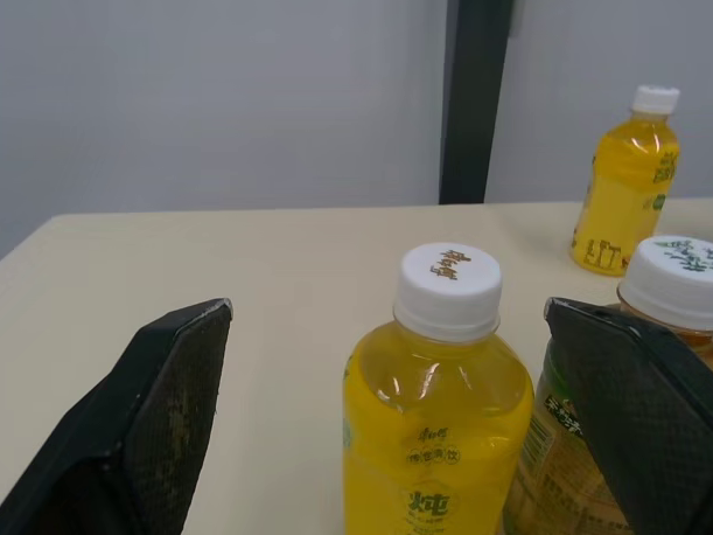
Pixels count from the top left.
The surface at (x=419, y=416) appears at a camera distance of 0.130 m.
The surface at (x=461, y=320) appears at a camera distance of 0.120 m.
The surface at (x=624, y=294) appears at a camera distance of 0.141 m.
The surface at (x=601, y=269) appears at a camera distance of 0.415 m.
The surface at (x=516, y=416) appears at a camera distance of 0.137 m.
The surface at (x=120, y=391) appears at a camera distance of 0.062 m.
